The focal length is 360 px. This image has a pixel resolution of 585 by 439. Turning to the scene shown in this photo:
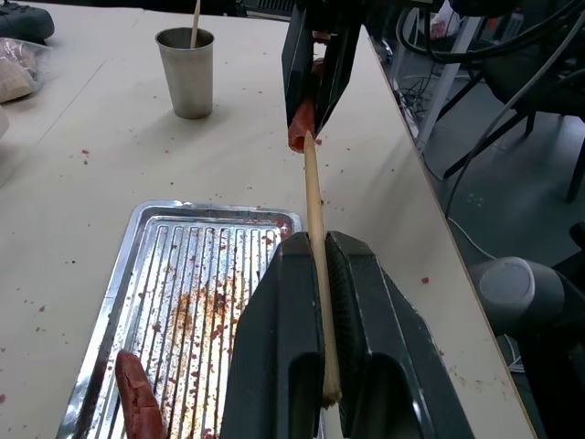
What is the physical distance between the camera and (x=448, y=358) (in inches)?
8.83

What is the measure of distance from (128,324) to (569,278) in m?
0.483

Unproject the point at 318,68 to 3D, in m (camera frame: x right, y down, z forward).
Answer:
(0.015, -0.077, 0.182)

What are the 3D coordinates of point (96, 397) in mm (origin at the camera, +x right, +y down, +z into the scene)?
(-107, 99, 201)

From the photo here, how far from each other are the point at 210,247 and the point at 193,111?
0.205 meters

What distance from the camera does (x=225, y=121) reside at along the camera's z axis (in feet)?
1.345

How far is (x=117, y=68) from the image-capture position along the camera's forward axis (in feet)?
1.611

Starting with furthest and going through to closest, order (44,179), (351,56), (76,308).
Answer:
(44,179)
(76,308)
(351,56)

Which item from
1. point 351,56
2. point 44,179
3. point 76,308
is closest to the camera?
point 351,56

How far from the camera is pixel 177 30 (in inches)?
16.45

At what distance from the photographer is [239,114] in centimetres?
42.1

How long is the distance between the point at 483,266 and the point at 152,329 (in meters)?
0.415

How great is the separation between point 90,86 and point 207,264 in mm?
335

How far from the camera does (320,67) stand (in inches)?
7.18

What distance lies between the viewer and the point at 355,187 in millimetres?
339

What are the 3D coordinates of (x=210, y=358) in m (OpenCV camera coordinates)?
(-0.047, 0.084, 0.220)

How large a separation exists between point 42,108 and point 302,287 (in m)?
0.473

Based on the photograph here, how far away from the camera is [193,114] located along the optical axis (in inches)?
16.24

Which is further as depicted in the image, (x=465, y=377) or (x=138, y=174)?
(x=138, y=174)

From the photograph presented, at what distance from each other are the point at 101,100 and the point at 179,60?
0.123 metres

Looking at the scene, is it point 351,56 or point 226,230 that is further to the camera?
point 226,230

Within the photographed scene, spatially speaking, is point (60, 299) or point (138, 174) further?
point (138, 174)

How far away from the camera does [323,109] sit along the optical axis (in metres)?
0.180
